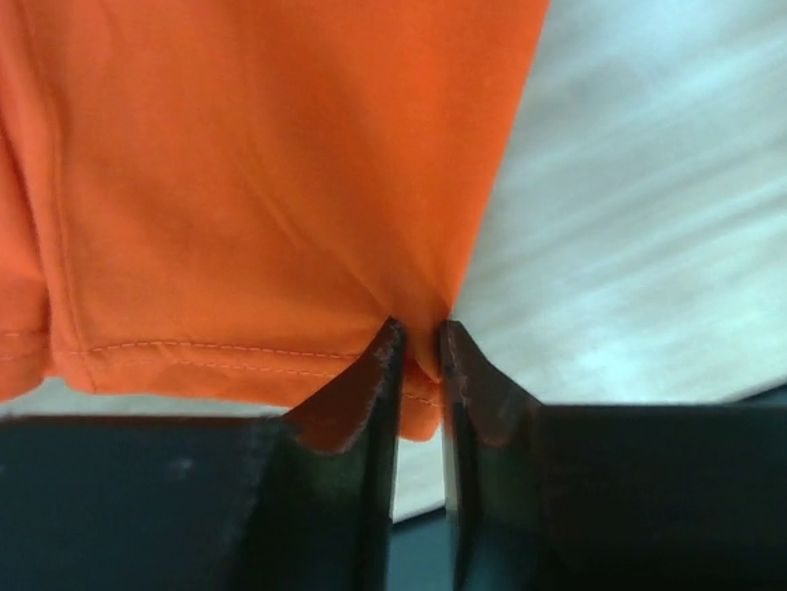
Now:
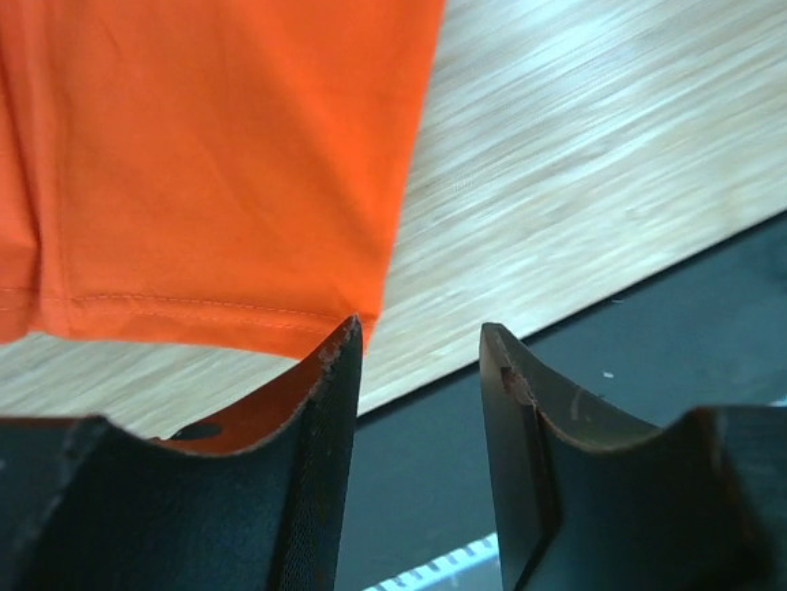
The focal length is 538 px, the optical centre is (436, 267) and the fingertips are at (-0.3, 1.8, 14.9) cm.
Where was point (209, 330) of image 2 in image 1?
[259, 384]
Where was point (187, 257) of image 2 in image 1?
[225, 292]
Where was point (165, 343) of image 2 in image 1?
[208, 399]
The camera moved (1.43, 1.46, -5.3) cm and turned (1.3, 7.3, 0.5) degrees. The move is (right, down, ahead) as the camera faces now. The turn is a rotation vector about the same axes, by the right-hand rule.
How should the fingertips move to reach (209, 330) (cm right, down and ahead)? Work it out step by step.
In image 1: (259, 384)
Lens distortion: small
Corrected for the turn = (259, 384) rotated by (-1.3, -7.3, -0.5) degrees = (179, 405)
Disparity in y = 405 − 330 = 75 px
Pixels from centre = 405 − 267 = 138 px
Depth = (focal length × move down − pixels from centre × move ahead) / disparity = (538 × 1.46 − 138 × (-5.3)) / 75 = (785.48 − (-731.4)) / 75 = 1516.88 / 75 = 20.2 cm
Right of the camera = (x − centre x) × depth / focal length = (209 − 436) × 20.2 / 538 = -8.5 cm
Down from the camera = (y − centre y) × depth / focal length = (330 − 267) × 20.2 / 538 = 2.4 cm
From the fingertips = (right, down, depth) − fingertips = (-8.5, 2.4, 20.2) − (-0.3, 1.8, 14.9) = (-8.2, 0.6, 5.3) cm
Would the fingertips close on that exact spot? no
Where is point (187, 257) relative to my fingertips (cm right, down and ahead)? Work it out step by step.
In image 1: (225, 292)
Lens distortion: small
Corrected for the turn = (225, 292) rotated by (-1.3, -7.3, -0.5) degrees = (141, 308)
Disparity in y = 308 − 257 = 51 px
Pixels from centre = 308 − 267 = 41 px
Depth = (focal length × move down − pixels from centre × move ahead) / disparity = (538 × 1.46 − 41 × (-5.3)) / 51 = (785.48 − (-217.3)) / 51 = 1002.78 / 51 = 19.7 cm
Right of the camera = (x − centre x) × depth / focal length = (187 − 436) × 19.7 / 538 = -9.1 cm
Down from the camera = (y − centre y) × depth / focal length = (257 − 267) × 19.7 / 538 = -0.4 cm
From the fingertips = (right, down, depth) − fingertips = (-9.1, -0.4, 19.7) − (-0.3, 1.8, 14.9) = (-8.8, -2.2, 4.8) cm
Would the fingertips close on that exact spot? no
